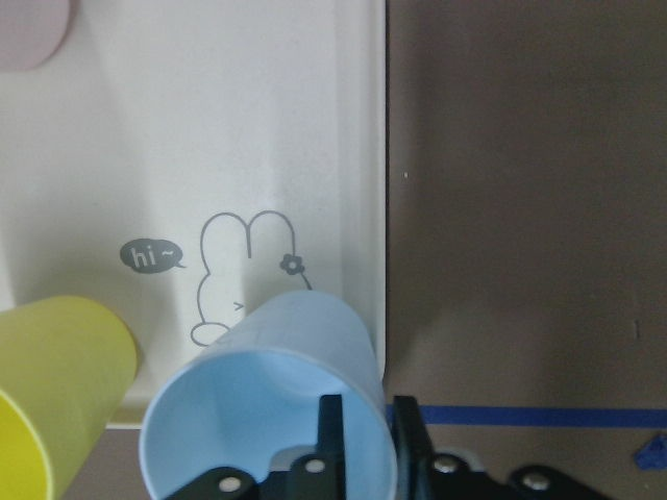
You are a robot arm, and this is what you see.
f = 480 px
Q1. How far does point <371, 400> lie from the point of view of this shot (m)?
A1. Close to 0.142 m.

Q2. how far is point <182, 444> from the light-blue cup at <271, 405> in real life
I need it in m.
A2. Best guess: 0.052 m.

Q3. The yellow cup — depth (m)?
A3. Around 0.160 m.

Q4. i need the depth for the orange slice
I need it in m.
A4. I don't see the orange slice anywhere in the frame.

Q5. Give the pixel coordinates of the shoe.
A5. I don't see the shoe anywhere in the frame.

